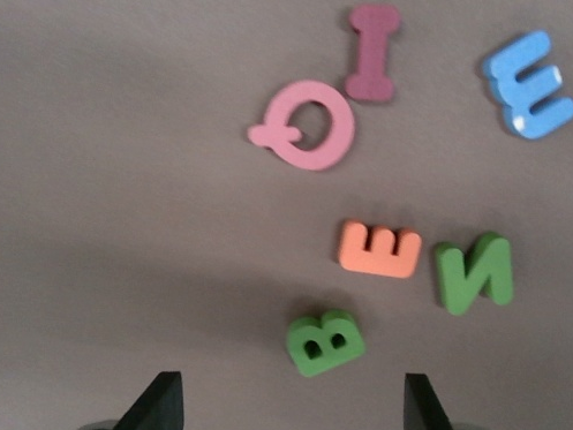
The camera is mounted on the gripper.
**Next, the distance between the spot at (16, 191) and the spot at (460, 34). In cm, please. No need to be exact. Number only.**
18

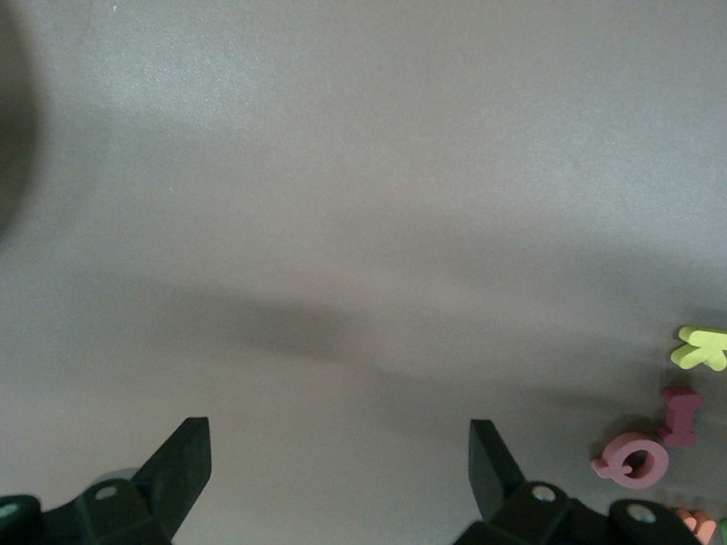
**Next, the distance between the spot at (700, 127) and the spot at (332, 414). In cm, please. No need to be exact. Number only.**
23

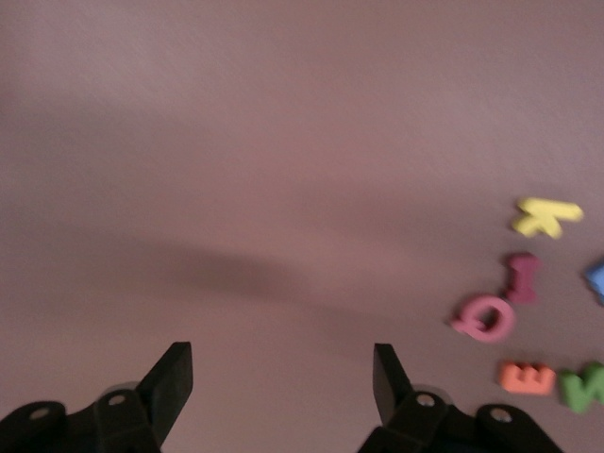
**Next, the distance between the spot at (280, 120) and the spot at (486, 236). In cm, please. No need to be exact. Number only.**
15

